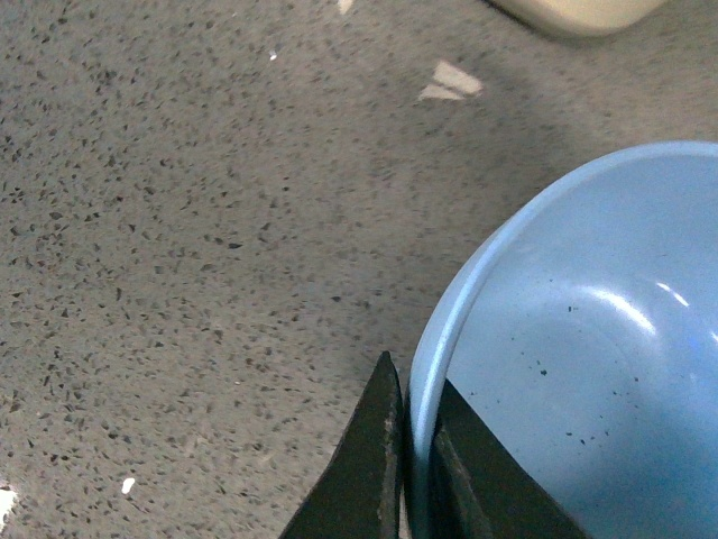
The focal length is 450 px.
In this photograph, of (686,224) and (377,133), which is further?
(377,133)

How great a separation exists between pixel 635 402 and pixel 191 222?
154mm

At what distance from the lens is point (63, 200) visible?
13.7cm

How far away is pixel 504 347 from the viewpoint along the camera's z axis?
12.9cm

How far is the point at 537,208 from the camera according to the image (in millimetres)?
81

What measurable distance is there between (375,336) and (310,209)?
0.051 m

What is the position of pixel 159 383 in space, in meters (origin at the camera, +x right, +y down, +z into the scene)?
(-0.063, 0.034, 0.141)

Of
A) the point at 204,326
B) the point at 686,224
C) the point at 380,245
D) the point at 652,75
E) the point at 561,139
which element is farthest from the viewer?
the point at 652,75

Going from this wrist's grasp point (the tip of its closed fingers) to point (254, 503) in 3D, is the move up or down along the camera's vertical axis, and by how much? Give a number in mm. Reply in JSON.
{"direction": "down", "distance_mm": 53}

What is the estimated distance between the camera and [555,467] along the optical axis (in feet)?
0.432

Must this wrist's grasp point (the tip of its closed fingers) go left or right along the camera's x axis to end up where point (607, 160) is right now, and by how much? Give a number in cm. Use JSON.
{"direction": "right", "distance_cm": 3.9}

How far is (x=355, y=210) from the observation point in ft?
0.540

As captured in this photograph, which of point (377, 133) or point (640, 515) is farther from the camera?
point (377, 133)

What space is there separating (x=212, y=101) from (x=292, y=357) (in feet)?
0.302

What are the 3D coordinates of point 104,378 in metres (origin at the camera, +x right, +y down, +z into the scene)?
(-0.078, 0.032, 0.136)

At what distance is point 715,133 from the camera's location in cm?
22.5

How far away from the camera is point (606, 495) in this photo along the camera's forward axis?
13.3 centimetres

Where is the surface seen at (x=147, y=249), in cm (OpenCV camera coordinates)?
(-6.8, -0.8, 14.3)

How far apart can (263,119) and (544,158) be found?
0.119m

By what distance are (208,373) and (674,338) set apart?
149mm

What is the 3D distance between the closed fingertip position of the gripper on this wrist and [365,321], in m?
0.061

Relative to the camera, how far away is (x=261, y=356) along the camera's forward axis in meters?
0.151

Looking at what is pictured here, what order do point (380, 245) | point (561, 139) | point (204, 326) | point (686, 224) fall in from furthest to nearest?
point (561, 139) → point (380, 245) → point (204, 326) → point (686, 224)

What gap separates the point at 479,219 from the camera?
18.0 cm

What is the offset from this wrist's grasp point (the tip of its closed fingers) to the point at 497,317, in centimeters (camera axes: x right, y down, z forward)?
(3.1, -1.0, 2.6)

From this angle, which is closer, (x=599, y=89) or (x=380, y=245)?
(x=380, y=245)

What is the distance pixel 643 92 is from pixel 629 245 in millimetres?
131
